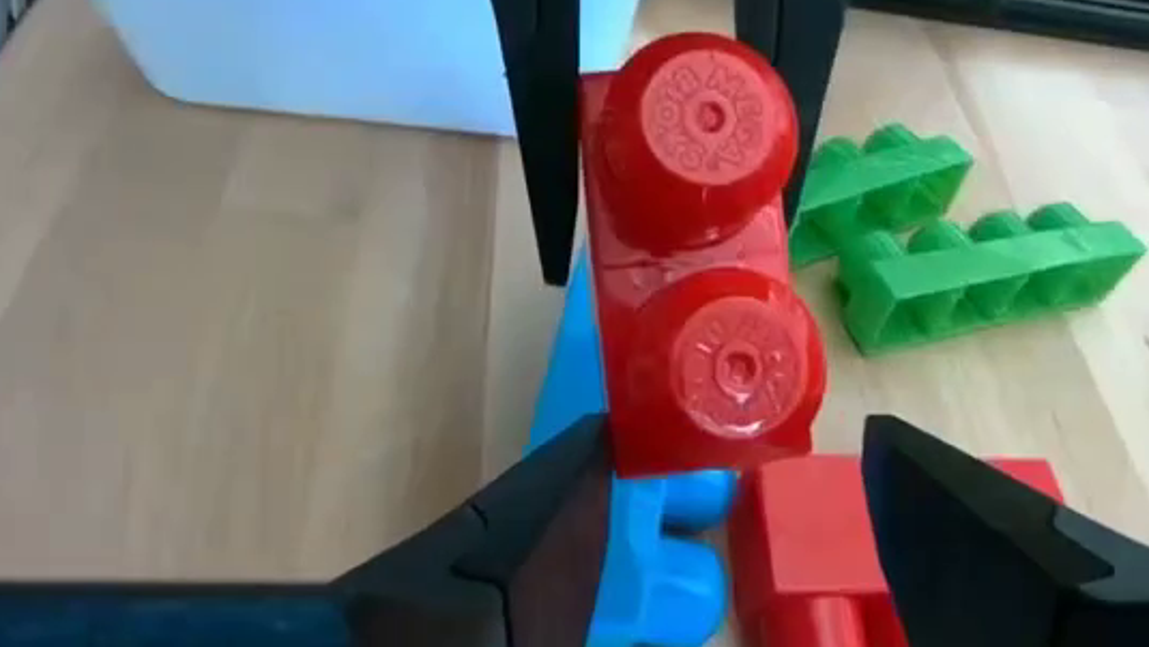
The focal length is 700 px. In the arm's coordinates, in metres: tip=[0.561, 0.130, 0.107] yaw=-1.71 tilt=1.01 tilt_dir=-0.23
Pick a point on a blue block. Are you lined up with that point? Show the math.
Blue block: pixel (660, 596)
Going straight down, the gripper lands at: (738, 436)
Offset right in the picture ≈ -0.003 m
Offset up in the picture ≈ -0.005 m
Picture right, in the arm's axes = (cos(yaw), sin(yaw)) = (cos(-1.71), sin(-1.71)) = (-0.139, -0.990)
Picture up, in the arm's axes = (-sin(yaw), cos(yaw)) = (0.990, -0.139)
Move = offset right × picture right + offset up × picture up = -0.003 × (-0.139, -0.990) + (-0.005) × (0.990, -0.139) = (-0.005, 0.004) m
Target = tip + move = (0.561, 0.130) + (-0.005, 0.004) = (0.556, 0.134) m
Distance to move = √((-0.005)² + 0.004²) = 0.006 m
Lined up (within 0.02 m)? 0.006 < 0.02, so yes
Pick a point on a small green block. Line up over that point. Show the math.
Small green block: pixel (1038, 265)
Going straight down, the gripper lands at: (738, 436)
Offset right in the picture ≈ 0.138 m
Offset up in the picture ≈ 0.120 m
Picture right, in the arm's axes = (cos(yaw), sin(yaw)) = (cos(-1.71), sin(-1.71)) = (-0.139, -0.990)
Picture up, in the arm's axes = (-sin(yaw), cos(yaw)) = (0.990, -0.139)
Move = offset right × picture right + offset up × picture up = 0.138 × (-0.139, -0.990) + 0.120 × (0.990, -0.139) = (0.100, -0.153) m
Target = tip + move = (0.561, 0.130) + (0.100, -0.153) = (0.661, -0.023) m
Distance to move = √(0.100² + (-0.153)²) = 0.183 m
Already lined up (within 0.02 m)? 0.183 ≥ 0.02, so no
